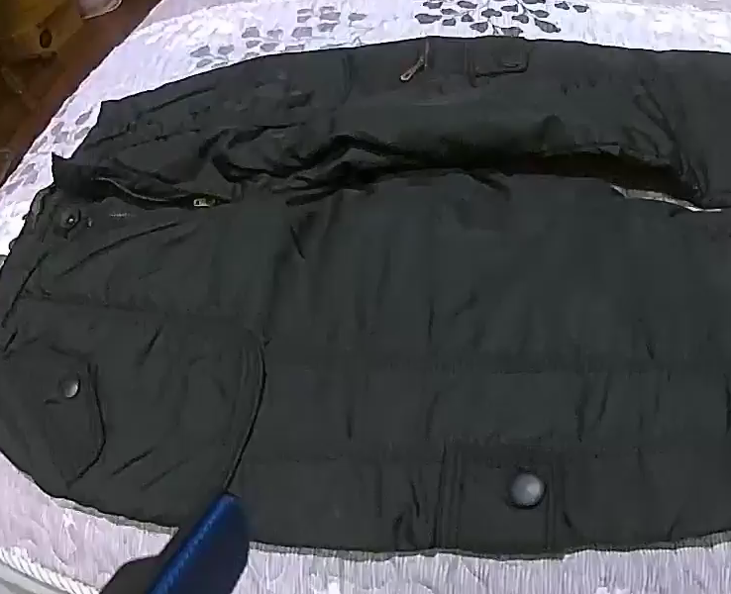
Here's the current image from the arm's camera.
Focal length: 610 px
Is pixel [410, 425] or pixel [386, 96] the nearer one?
A. pixel [386, 96] B. pixel [410, 425]
B.
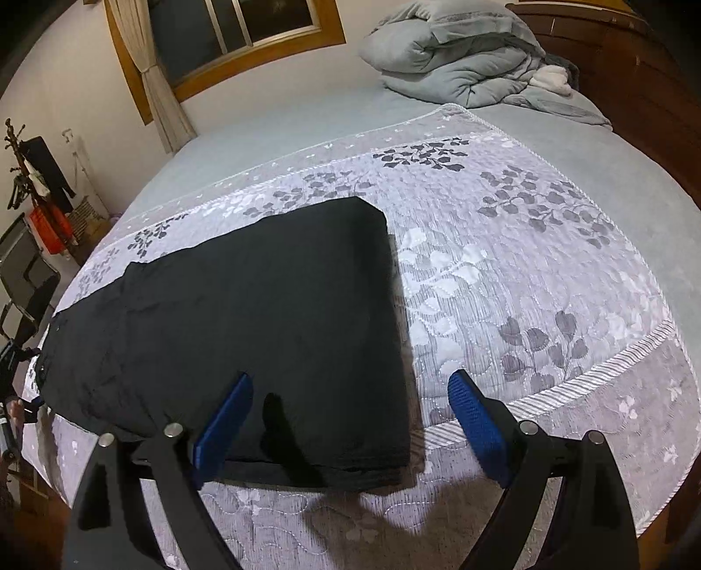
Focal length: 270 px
Is pixel [428, 416] or pixel [527, 279] the nearer one?
A. pixel [527, 279] B. pixel [428, 416]
B.
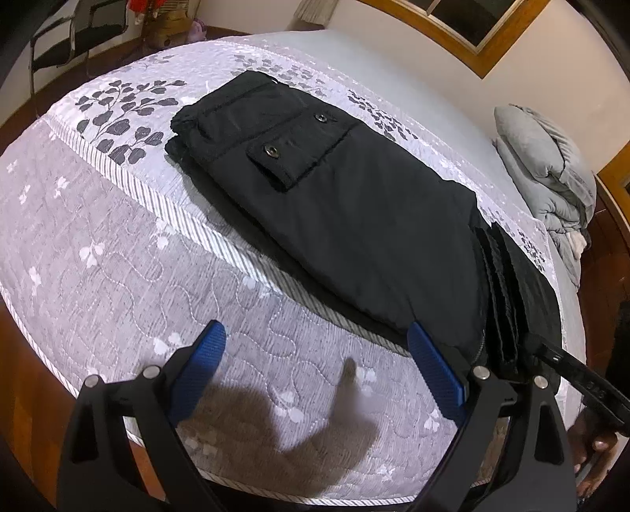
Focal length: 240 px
Is pixel [359, 356] or pixel [197, 276] the nearer one?
A. pixel [359, 356] B. pixel [197, 276]
B.
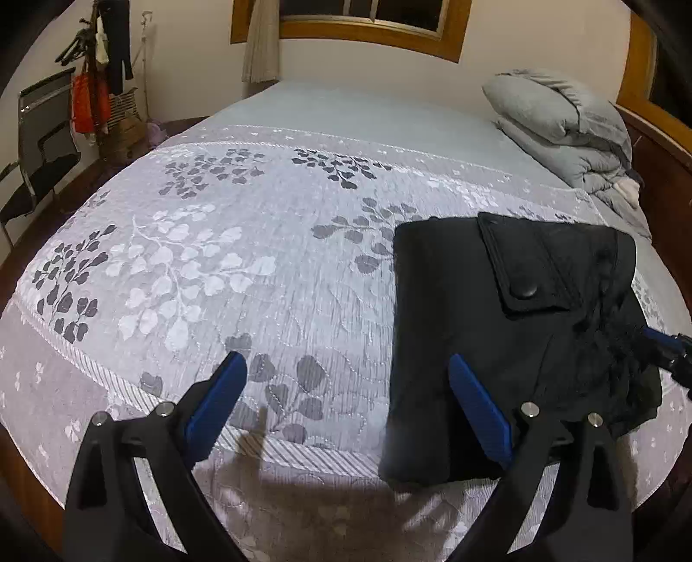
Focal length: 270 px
Is pixel [362, 314] or pixel [416, 401] the nearer one?
A. pixel [362, 314] B. pixel [416, 401]
B.
